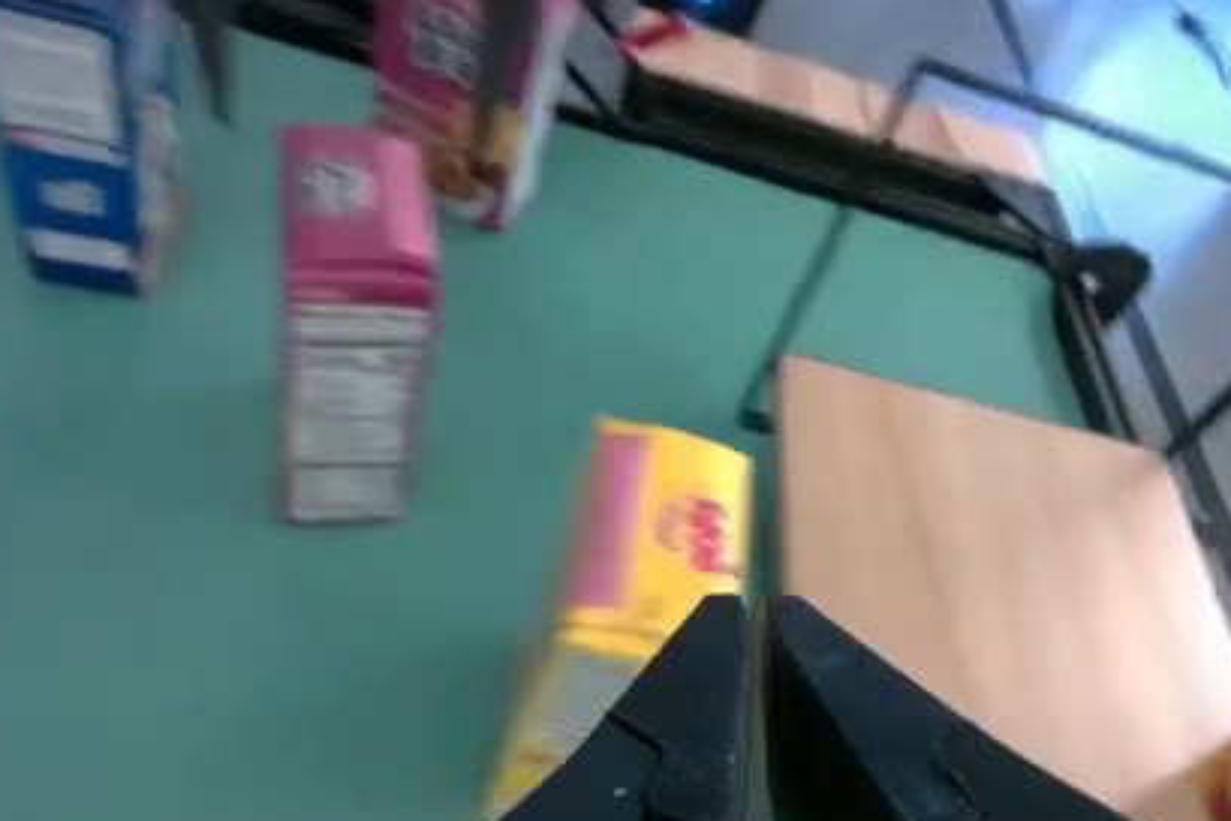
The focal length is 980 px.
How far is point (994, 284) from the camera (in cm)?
59.7
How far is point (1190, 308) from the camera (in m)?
2.38
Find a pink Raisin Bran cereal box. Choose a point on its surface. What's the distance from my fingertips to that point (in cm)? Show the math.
Where the fingertips would meet: pixel (779, 648), depth ≈ 10.9 cm
Pink Raisin Bran cereal box: pixel (362, 236), depth ≈ 27.5 cm
Ahead = object depth − fingertip depth = 27.5 − 10.9 = 16.6 cm
Right of the fingertips ≈ -10.1 cm
Down from the fingertips ≈ -8.8 cm
Total distance = √(ahead² + right² + down²) = √(16.6² + (-10.1)² + (-8.8)²) = 21.3 cm
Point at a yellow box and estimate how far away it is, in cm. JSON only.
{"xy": [657, 557], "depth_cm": 23.4}
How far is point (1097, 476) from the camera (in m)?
0.44
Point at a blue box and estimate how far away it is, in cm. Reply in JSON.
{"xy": [73, 25], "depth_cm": 30.8}
